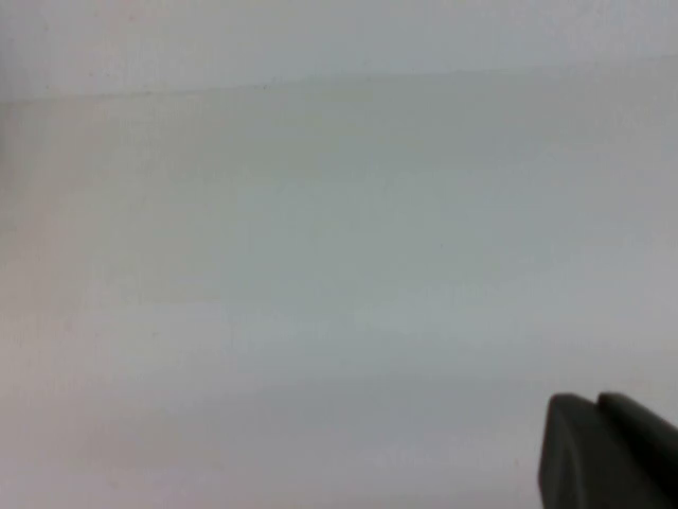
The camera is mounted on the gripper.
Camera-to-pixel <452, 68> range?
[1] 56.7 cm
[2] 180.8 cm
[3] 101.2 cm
[1]
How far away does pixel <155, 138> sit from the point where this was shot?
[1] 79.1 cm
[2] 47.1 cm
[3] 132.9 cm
[2]
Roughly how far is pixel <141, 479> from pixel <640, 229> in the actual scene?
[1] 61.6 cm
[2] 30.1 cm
[2]
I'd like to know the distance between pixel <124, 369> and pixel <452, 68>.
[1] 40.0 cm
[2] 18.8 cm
[1]
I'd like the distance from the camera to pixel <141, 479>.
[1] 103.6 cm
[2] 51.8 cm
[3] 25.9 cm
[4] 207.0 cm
[3]
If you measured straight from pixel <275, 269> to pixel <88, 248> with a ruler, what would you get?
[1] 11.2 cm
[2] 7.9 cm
[1]
